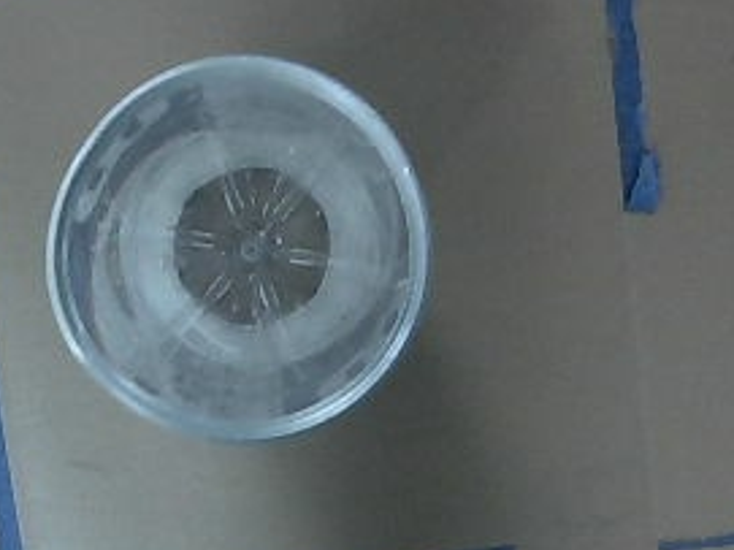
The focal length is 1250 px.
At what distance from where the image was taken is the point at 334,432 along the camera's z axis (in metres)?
0.464

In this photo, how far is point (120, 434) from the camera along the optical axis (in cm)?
45.7

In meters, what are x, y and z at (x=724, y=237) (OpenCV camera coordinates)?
(0.126, -0.013, 0.471)

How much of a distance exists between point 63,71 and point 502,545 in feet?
0.778

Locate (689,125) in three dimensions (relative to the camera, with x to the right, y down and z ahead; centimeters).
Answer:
(11.3, -5.2, 46.8)

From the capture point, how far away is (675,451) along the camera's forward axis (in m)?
0.473

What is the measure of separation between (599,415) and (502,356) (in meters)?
0.042

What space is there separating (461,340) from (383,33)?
0.372 ft

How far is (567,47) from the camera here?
1.521ft

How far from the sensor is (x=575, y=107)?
18.30 inches

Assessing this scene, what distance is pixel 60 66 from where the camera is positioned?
449 millimetres

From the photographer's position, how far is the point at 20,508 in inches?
17.89

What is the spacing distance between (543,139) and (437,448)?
0.117 m

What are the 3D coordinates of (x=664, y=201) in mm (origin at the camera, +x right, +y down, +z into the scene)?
(105, -25, 469)

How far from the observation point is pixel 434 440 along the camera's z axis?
46.6 centimetres

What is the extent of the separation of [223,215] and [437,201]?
0.077 m

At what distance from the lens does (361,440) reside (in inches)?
18.28

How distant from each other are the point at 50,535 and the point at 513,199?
0.211m
